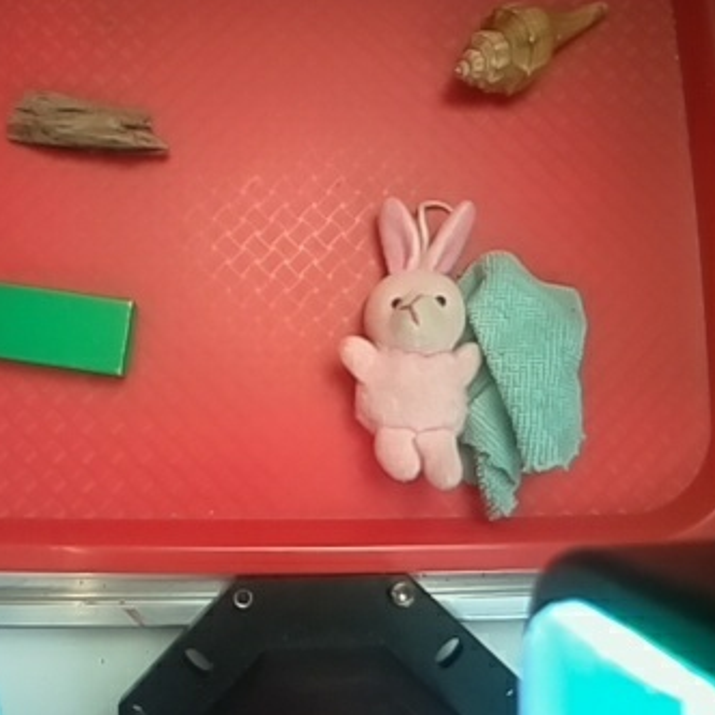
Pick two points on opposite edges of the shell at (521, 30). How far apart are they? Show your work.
True span ≈ 2.9 cm
Opposite edges: (501, 7), (548, 61)
Span in pixels = √((548 - 501)² + (61 - 7)²) = 72 px
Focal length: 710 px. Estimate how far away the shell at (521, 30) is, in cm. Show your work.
Distance = focal length × true span / span in pixels = 710 × 2.9 / 72 = 28.6 cm
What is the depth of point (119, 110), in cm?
28.6
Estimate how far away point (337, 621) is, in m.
0.257
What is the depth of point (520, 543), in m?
0.268
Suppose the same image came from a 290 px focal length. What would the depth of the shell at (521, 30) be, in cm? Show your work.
Distance = focal length × true span / span in pixels = 290 × 2.9 / 72 = 11.7 cm
